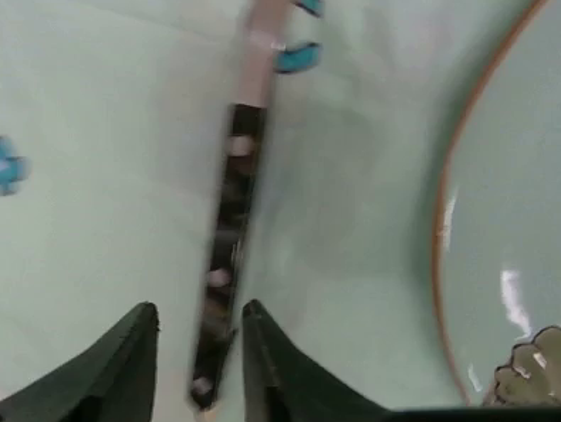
the surface at (x=44, y=274) vs the surface at (x=503, y=110) nearer camera: The surface at (x=503, y=110).
the surface at (x=17, y=154) vs the surface at (x=306, y=97) nearer camera: The surface at (x=306, y=97).
the surface at (x=263, y=375) vs the surface at (x=43, y=266) nearer camera: The surface at (x=263, y=375).
sensor-to-surface at (x=151, y=320) distance: 0.13 meters.
true distance the surface at (x=17, y=154) to the surface at (x=306, y=97): 0.12 meters.
3D dist the surface at (x=151, y=320) to the surface at (x=43, y=266): 0.12 meters.
the surface at (x=44, y=274) to the surface at (x=263, y=375) dist: 0.16 meters.
